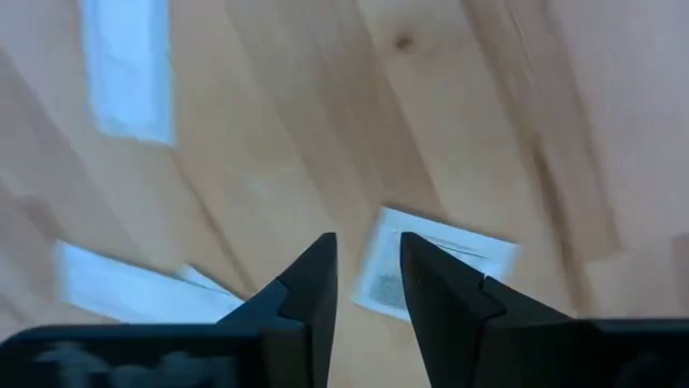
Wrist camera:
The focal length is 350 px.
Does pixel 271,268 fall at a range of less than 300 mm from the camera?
Yes.

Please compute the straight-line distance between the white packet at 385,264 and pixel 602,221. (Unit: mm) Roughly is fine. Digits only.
85

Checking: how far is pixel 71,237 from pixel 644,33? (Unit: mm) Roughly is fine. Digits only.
244

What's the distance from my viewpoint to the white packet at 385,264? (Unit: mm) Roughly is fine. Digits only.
149

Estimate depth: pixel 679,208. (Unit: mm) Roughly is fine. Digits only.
128

